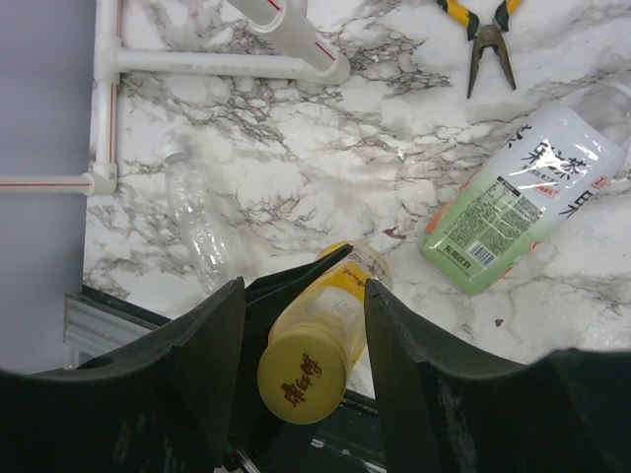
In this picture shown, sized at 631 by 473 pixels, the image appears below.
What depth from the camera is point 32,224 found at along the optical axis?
61.6cm

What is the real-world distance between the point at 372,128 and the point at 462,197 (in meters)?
0.148

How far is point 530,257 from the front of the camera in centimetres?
39.4

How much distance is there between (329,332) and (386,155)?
34.4 centimetres

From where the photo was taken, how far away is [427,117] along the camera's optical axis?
1.376 feet

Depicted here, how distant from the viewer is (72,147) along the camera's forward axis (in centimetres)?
64.9

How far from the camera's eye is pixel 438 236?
0.353m

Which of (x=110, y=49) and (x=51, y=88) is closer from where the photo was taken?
(x=110, y=49)

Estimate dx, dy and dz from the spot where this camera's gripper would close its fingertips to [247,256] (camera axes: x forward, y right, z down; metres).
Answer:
(0.384, -0.091, 0.004)

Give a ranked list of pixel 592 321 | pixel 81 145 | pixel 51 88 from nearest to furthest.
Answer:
1. pixel 592 321
2. pixel 51 88
3. pixel 81 145

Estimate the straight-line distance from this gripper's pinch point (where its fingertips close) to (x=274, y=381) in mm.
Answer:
37

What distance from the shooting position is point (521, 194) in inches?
12.79

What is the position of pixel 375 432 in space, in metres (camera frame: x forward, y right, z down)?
(0.486, 0.072, 0.244)

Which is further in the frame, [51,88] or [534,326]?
[51,88]

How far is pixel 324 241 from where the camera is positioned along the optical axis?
485 millimetres

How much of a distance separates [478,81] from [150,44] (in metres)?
0.459

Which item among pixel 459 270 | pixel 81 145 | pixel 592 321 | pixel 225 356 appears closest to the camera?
pixel 225 356

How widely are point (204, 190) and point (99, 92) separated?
9.50 inches

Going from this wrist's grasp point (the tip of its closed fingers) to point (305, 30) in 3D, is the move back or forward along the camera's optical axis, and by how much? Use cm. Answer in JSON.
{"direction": "forward", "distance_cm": 17.1}

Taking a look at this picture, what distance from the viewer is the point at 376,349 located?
0.111m

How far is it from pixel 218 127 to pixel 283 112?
102 mm

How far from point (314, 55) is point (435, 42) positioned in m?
0.140

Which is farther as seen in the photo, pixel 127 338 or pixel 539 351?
pixel 127 338

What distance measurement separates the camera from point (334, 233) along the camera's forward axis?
0.478 meters

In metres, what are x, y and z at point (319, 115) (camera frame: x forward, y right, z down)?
(0.468, 0.002, -0.150)

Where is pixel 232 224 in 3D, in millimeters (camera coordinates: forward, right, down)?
(538, -120, -21)

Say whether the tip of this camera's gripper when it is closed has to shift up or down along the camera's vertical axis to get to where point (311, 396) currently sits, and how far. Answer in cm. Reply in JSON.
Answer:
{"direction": "down", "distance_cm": 3.1}
